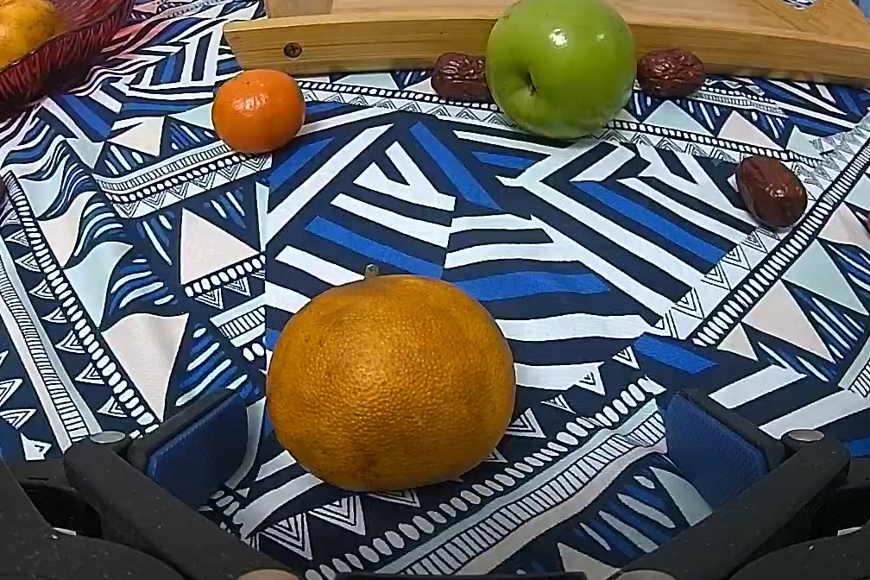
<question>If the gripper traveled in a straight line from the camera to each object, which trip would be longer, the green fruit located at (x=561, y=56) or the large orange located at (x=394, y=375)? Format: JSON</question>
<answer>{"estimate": "the green fruit"}</answer>
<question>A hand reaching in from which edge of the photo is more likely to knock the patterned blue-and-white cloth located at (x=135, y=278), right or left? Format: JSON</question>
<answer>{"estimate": "left"}</answer>
